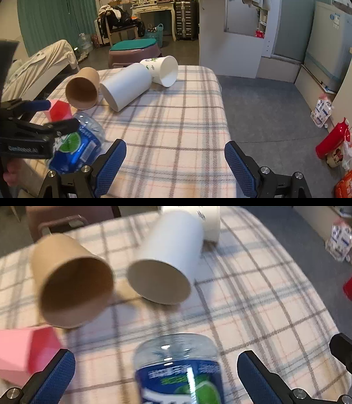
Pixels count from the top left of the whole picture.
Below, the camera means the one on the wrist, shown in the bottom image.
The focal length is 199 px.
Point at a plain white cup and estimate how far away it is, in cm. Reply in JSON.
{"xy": [167, 261], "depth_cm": 17.5}
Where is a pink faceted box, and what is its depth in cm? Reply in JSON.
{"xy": [15, 354], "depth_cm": 13.7}
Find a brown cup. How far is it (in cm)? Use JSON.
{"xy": [69, 284], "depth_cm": 25.2}
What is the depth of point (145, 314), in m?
0.22
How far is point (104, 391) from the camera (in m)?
0.17
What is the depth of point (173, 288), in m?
0.20
